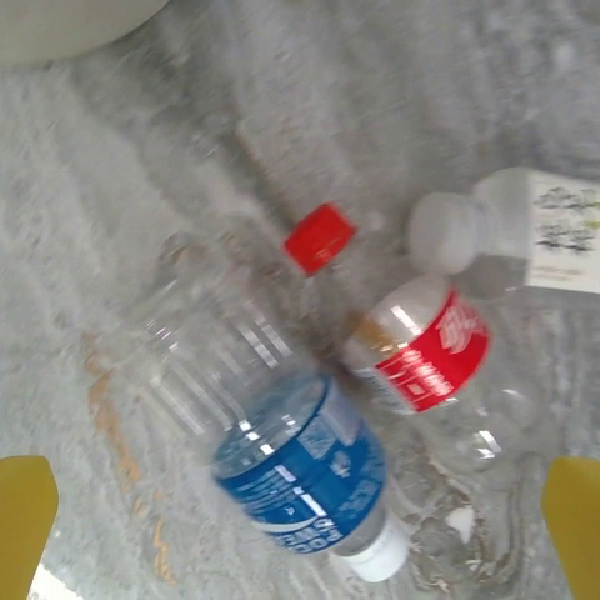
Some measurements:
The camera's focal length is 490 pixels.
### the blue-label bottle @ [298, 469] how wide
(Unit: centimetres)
About 6.0 cm.

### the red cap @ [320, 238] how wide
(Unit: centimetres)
About 2.9 cm.

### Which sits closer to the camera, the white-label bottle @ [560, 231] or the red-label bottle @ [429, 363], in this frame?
It's the red-label bottle.

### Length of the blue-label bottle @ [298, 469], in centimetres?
16.7 cm end to end.

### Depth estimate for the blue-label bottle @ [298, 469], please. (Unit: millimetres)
181 mm, roughly.

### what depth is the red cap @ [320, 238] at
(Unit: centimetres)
I'd say 20.4 cm.

